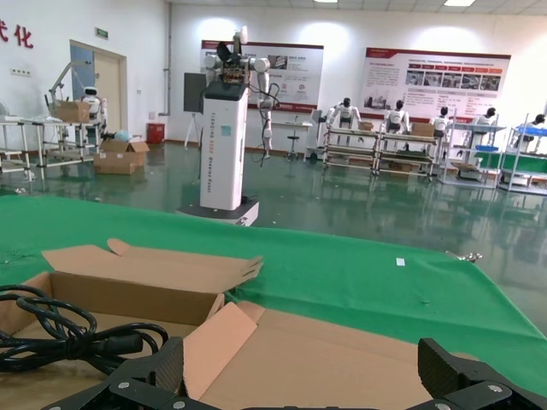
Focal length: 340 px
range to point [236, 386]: 0.34 m.
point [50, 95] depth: 4.80 m.
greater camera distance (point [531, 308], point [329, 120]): Point [329, 120].
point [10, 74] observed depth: 4.32 m.
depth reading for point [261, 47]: 6.27 m.
